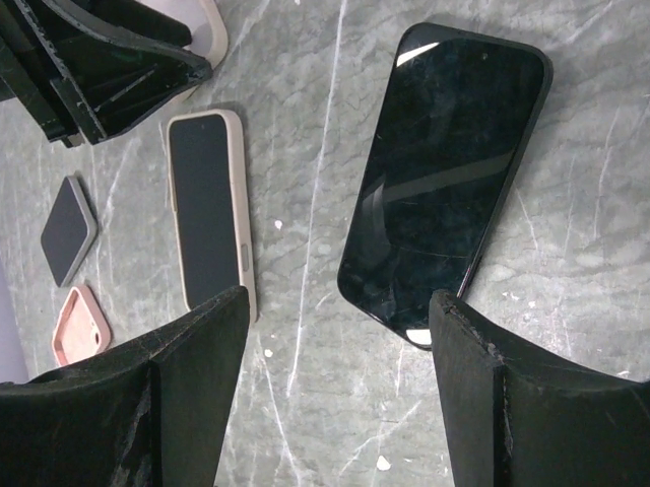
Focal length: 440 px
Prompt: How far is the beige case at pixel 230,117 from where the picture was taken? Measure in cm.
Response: Close to 28.0 centimetres.

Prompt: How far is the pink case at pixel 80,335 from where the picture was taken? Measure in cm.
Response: Close to 51.0 centimetres.

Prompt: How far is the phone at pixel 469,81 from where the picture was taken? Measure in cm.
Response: Close to 18.5 centimetres.

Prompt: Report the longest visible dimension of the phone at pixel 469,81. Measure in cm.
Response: Estimated 14.5 centimetres.

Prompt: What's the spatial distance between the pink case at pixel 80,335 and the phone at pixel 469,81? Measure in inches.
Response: roughly 20.6 inches

